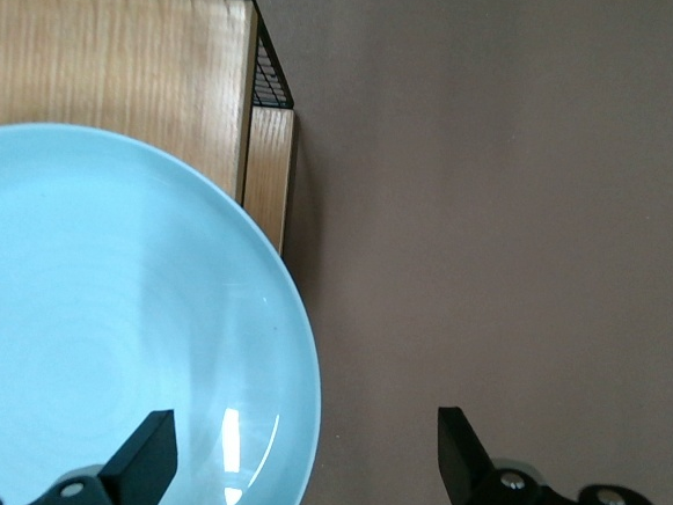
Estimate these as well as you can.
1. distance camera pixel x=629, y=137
32.5 cm.
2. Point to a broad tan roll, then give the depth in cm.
This photo doesn't show any broad tan roll.
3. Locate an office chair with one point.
I can't tell, because I don't see any office chair.
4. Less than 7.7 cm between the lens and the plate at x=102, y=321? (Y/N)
N
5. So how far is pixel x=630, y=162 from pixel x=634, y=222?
Around 4.4 cm, point to point.
